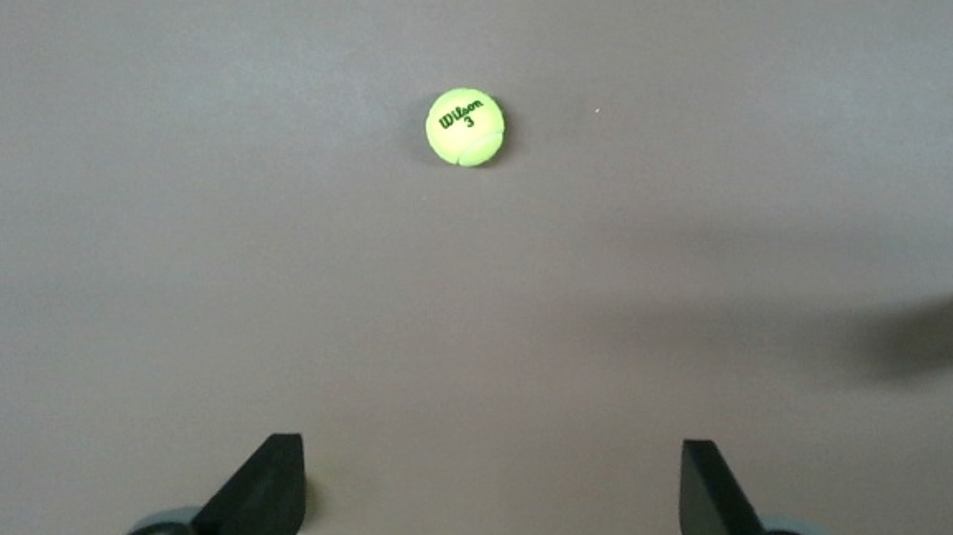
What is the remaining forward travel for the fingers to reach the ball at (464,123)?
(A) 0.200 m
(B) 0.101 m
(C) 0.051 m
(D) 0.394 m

(D) 0.394 m

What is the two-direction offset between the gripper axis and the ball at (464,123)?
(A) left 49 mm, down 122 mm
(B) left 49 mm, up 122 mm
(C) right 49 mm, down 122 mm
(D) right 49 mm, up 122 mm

(B) left 49 mm, up 122 mm

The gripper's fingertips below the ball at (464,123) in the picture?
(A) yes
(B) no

(A) yes

